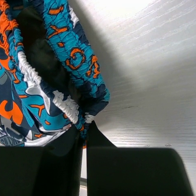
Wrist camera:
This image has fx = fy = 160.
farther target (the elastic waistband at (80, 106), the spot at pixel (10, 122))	the spot at pixel (10, 122)
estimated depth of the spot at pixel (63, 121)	12 cm
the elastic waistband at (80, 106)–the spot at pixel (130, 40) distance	6 cm
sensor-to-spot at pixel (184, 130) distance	13 cm
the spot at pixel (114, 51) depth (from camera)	11 cm
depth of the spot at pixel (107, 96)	12 cm
